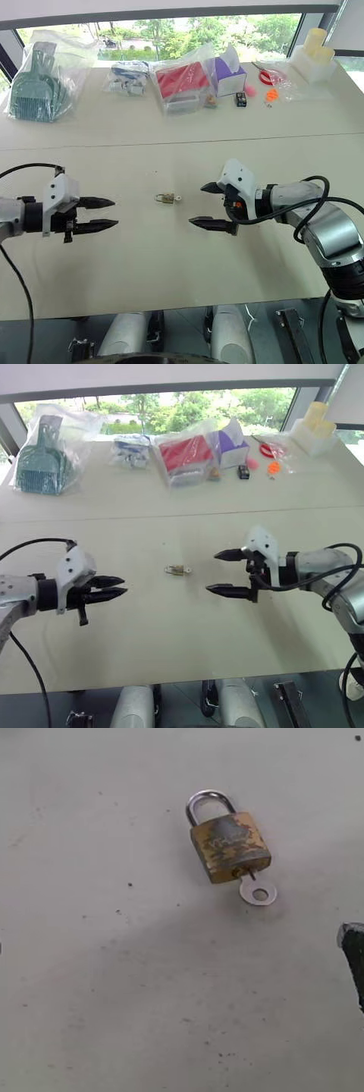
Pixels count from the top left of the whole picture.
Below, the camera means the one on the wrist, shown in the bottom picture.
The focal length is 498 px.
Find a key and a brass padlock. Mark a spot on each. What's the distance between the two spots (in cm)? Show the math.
Key: pixel (256, 890), depth ≈ 18.7 cm
Brass padlock: pixel (230, 844), depth ≈ 19.0 cm
Difference across the image ≈ 2.0 cm
Depth difference = 19.0 - 18.7 = 0.3 cm
Total distance = √(difference across the image² + depth difference²) = √(2.0² + 0.3²) = 2.0 cm
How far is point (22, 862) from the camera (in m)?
0.210
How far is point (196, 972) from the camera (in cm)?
17.3
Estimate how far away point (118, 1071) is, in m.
0.157
